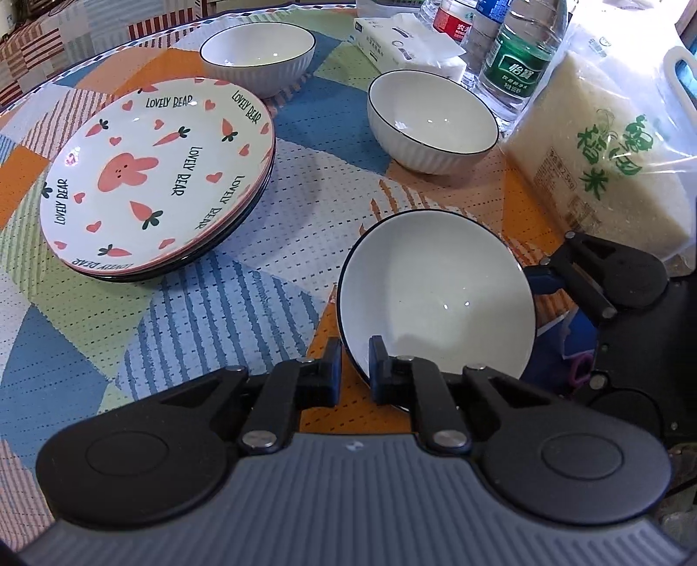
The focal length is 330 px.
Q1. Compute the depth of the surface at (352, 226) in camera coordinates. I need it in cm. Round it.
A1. around 25 cm

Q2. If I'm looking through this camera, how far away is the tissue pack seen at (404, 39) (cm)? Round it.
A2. around 32 cm

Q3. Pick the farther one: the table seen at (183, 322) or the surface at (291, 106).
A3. the surface at (291, 106)

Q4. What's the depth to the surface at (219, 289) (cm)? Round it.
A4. around 21 cm

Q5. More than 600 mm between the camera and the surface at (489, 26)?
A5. no

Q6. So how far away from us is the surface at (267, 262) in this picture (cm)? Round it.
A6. around 23 cm

